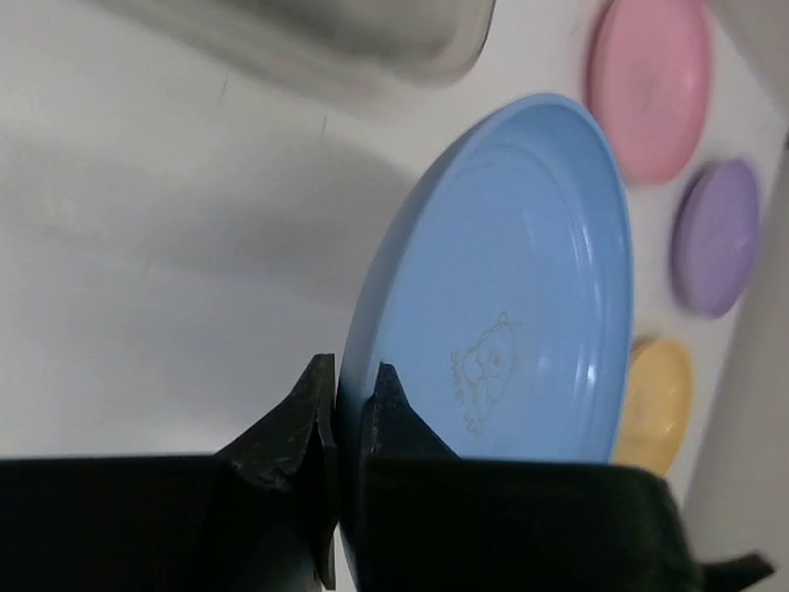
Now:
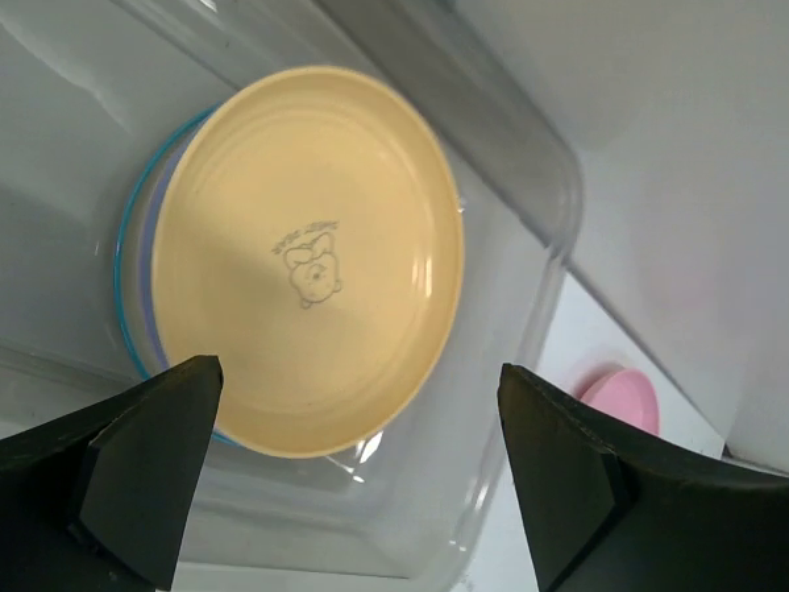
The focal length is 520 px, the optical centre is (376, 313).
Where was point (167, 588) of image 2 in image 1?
on the gripper
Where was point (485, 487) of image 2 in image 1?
out of view
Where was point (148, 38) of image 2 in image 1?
out of view
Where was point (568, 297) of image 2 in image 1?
out of view
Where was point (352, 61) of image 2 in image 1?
out of view
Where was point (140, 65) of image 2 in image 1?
out of view
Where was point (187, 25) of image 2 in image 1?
out of view
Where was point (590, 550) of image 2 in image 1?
on the gripper
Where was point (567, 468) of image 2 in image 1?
on the gripper
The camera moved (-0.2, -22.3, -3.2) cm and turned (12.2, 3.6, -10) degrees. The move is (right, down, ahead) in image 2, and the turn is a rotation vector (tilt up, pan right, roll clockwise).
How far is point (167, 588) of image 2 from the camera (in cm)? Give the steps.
Match in image 1: it moves with the camera, so can't triangulate
Depth ~ 11.7 cm
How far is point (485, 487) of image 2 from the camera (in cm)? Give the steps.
Match in image 1: out of view, so can't triangulate
Depth ~ 33.4 cm
